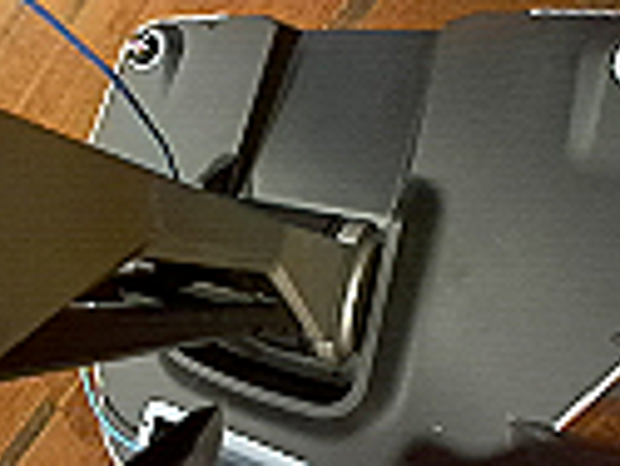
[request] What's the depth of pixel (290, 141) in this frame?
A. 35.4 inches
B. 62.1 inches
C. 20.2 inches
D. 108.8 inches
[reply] C
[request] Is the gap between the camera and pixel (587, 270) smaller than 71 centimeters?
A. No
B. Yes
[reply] B
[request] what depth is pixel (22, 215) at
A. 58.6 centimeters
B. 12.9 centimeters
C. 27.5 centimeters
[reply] B
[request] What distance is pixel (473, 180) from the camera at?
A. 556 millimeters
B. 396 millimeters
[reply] B
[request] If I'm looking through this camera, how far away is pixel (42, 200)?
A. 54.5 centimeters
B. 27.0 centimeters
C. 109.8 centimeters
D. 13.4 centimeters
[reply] D
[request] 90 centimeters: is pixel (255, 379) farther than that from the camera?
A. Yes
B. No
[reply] B
